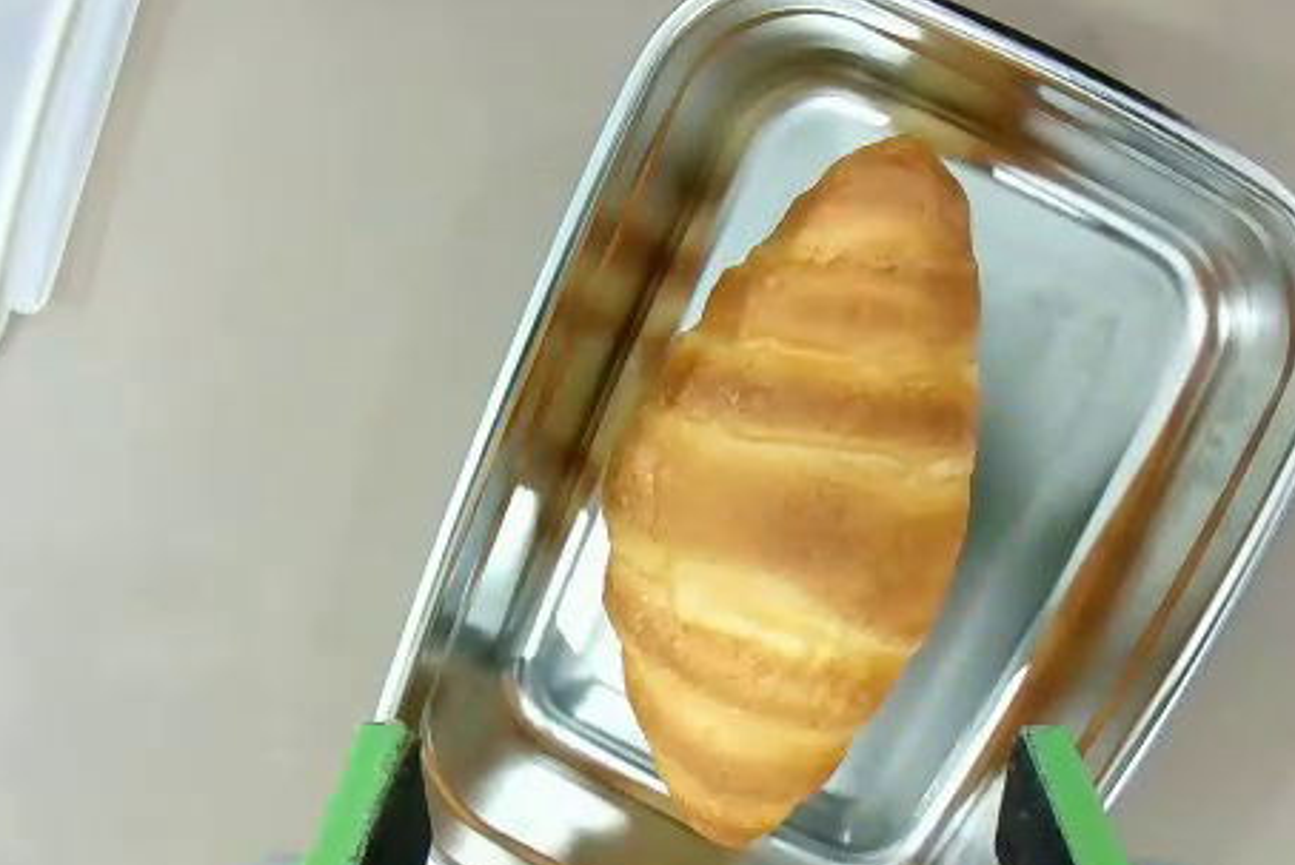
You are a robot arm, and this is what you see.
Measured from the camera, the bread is 175 mm away.
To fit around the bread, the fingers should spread 64 mm.
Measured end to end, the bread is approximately 127 mm.
